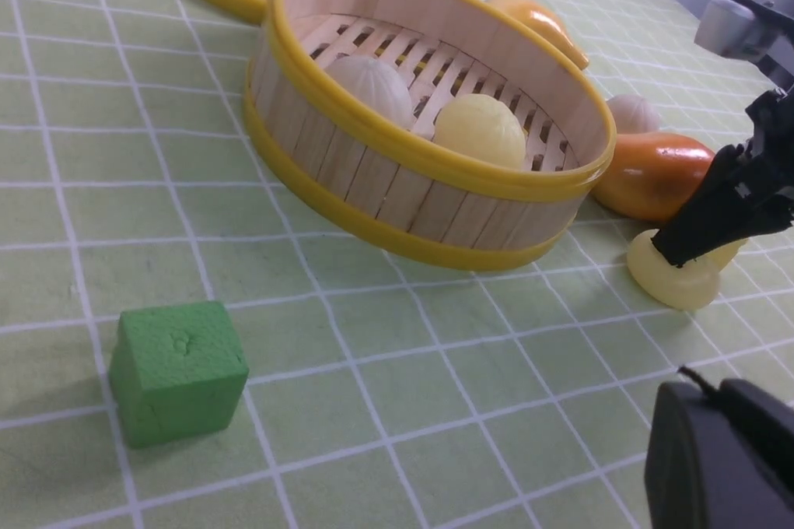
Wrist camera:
The green cube located at <176, 366> measures five centimetres across.
From the yellow bun located at <477, 127> to the basket located at <459, 212> it is six centimetres.
Relative to the camera, the basket located at <459, 212> sits at a depth of thirty-five centimetres.
